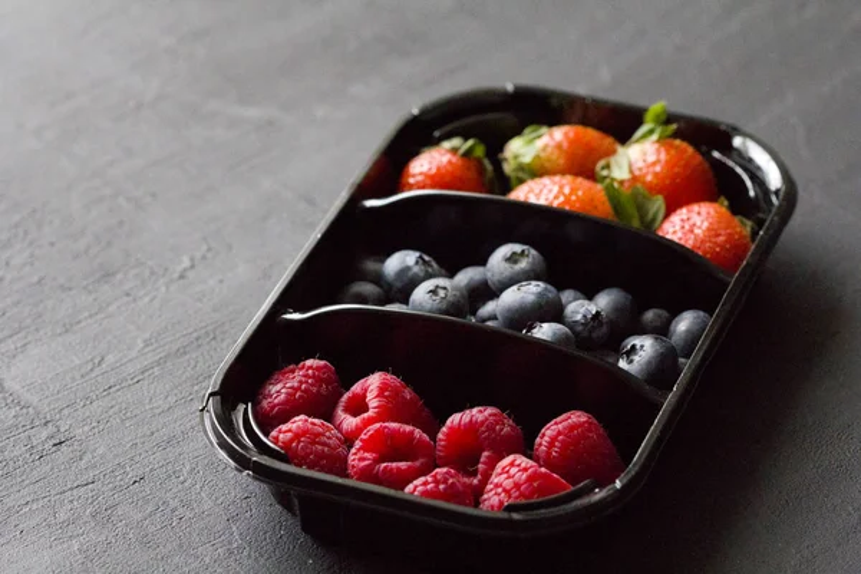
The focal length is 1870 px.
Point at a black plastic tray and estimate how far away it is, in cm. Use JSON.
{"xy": [485, 347], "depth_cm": 44.3}
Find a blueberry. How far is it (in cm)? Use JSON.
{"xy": [528, 304], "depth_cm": 45.8}
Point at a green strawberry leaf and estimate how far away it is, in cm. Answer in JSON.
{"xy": [521, 154], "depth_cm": 52.8}
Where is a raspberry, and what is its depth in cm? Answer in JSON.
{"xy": [380, 406], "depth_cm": 43.1}
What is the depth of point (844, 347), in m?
0.493
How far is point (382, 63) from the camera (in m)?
0.617
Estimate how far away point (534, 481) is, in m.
0.408
